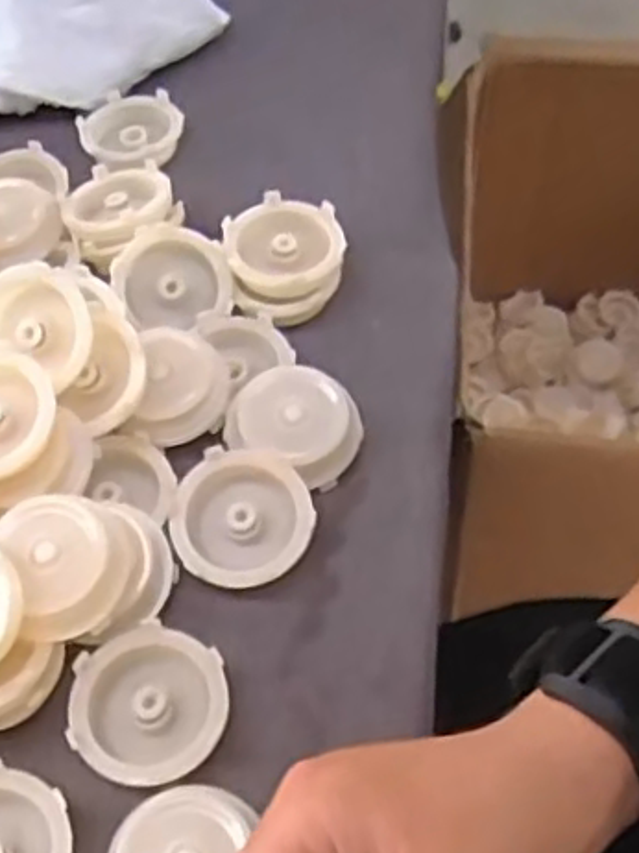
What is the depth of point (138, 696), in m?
0.352
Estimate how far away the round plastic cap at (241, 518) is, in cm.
39.8
